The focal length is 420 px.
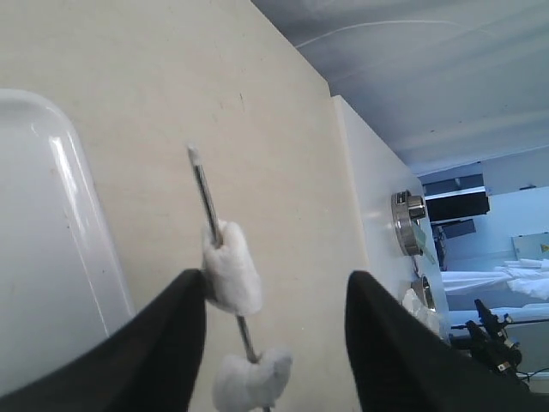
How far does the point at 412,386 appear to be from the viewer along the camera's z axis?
0.069m

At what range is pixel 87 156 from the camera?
0.284m

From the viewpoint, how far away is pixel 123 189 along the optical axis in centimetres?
30.8

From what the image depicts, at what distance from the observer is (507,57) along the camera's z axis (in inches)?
46.00

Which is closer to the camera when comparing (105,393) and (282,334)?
(105,393)

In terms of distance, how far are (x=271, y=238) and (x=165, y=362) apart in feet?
1.418

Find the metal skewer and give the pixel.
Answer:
(204, 191)

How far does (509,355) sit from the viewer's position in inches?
51.76

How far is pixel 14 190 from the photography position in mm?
231

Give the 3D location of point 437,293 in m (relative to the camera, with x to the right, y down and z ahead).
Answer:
(0.714, 0.467, 1.852)

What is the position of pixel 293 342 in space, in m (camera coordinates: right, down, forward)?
(0.024, 0.185, 0.503)

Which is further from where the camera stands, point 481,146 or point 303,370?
point 481,146

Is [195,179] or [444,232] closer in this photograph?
[195,179]

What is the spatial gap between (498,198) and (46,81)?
570.3 centimetres

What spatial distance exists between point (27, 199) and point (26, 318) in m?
0.063

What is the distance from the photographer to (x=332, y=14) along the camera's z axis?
2.878 ft

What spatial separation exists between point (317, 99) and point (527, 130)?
4.558 feet

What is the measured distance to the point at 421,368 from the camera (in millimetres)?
72
